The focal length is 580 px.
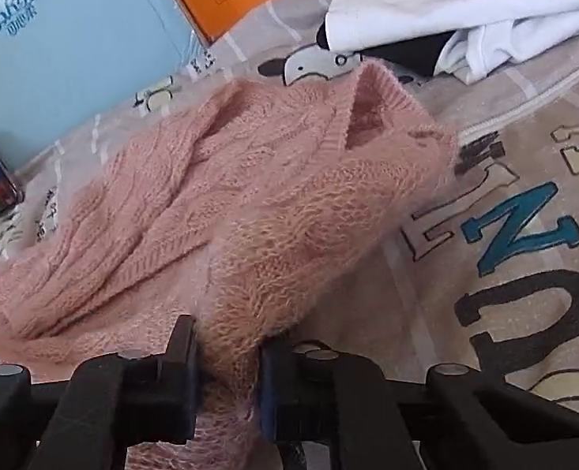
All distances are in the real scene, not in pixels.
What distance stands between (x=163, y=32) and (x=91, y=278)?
0.310 meters

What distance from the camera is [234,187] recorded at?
263mm

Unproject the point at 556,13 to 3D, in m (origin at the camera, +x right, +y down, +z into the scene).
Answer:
(0.125, -0.098, 0.237)

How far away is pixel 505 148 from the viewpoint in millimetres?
210

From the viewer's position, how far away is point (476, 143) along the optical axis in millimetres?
224

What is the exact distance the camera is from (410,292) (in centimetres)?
17.9

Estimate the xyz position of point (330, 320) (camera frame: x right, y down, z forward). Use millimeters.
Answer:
(13, 27, 188)

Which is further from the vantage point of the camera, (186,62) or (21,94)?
(186,62)

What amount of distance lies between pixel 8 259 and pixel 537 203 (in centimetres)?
28.7

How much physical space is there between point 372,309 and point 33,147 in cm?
41.3

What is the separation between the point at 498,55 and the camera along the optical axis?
24.8cm

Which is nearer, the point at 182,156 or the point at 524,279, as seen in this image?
the point at 524,279

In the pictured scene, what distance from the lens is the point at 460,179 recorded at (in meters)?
0.208

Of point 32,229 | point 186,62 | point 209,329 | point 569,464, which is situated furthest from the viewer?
point 186,62

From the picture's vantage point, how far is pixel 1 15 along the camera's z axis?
0.434 meters

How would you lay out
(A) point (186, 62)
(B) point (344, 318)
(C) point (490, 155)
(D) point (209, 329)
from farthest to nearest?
1. (A) point (186, 62)
2. (C) point (490, 155)
3. (B) point (344, 318)
4. (D) point (209, 329)

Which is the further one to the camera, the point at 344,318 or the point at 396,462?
the point at 344,318

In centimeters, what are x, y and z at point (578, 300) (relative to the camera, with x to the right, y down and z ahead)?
(7.7, 1.8, 14.4)

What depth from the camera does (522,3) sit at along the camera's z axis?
23.7cm

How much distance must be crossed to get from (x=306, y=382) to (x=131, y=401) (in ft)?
0.097

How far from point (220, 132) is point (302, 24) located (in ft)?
0.550

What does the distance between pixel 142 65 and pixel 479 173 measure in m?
0.378

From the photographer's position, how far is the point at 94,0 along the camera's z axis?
0.460m
